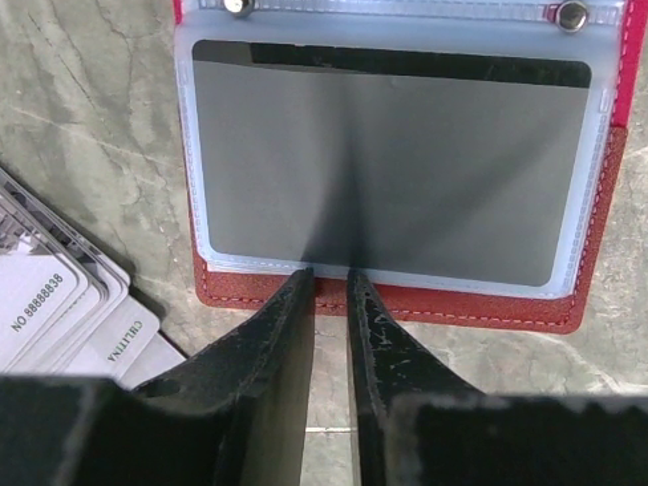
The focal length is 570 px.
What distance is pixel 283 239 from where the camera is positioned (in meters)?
0.14

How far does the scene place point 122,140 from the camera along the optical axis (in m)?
0.15

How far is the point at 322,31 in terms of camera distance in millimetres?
120

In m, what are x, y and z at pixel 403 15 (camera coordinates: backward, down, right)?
(-0.119, -0.048, 0.017)

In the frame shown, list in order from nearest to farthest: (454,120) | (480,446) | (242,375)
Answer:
(480,446)
(242,375)
(454,120)

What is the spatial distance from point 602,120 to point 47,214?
0.14 m

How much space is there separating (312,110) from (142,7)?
1.93 inches

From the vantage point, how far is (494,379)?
164 millimetres

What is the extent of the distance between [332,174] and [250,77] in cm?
2.8

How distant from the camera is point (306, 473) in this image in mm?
189

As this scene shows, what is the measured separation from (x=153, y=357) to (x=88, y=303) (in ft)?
0.09

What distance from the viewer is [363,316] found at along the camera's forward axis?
4.25 inches

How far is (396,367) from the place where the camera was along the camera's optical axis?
85 mm

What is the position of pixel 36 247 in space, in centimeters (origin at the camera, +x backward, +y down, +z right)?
(-15.5, 0.1, -7.5)

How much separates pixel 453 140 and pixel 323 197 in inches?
1.30

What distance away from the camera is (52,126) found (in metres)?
0.15

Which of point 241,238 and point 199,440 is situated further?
point 241,238

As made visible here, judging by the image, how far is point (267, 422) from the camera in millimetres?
77

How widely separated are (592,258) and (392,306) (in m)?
0.05

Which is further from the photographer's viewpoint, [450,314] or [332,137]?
[450,314]

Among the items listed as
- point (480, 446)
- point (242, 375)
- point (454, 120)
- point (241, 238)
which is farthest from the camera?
point (241, 238)

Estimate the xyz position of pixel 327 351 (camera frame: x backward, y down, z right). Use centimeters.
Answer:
(-16.8, 3.1, 0.1)
